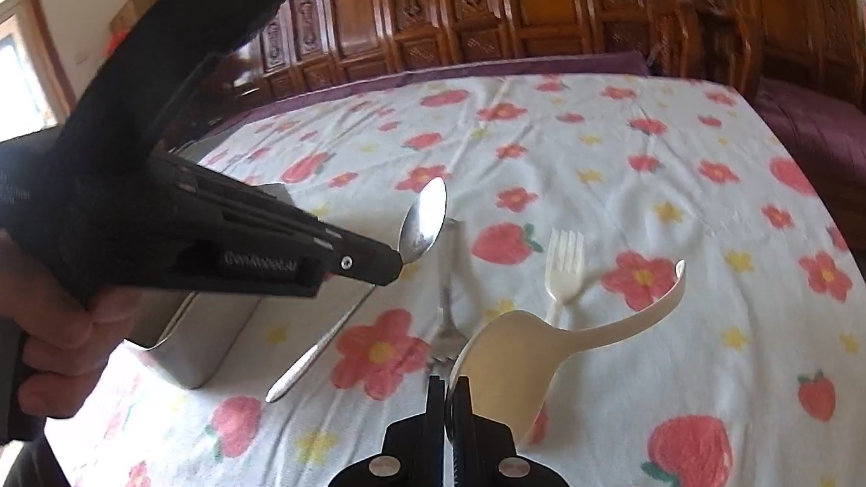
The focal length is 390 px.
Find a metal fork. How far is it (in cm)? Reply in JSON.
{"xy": [448, 342], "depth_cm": 24.2}
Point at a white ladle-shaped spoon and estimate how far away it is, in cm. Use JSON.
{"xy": [511, 362], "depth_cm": 15.0}
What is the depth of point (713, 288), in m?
0.221
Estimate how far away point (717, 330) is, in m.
0.199
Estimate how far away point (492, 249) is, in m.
0.293
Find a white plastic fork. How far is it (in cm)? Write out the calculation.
Location: (564, 265)
Edges: (545, 277), (583, 277)
Apparent span = 583 - 545 = 38 px
Real span ≈ 2.7 cm
Distance from the camera = focal length × real span / apparent span = 390 × 2.7 / 38 = 27.7 cm
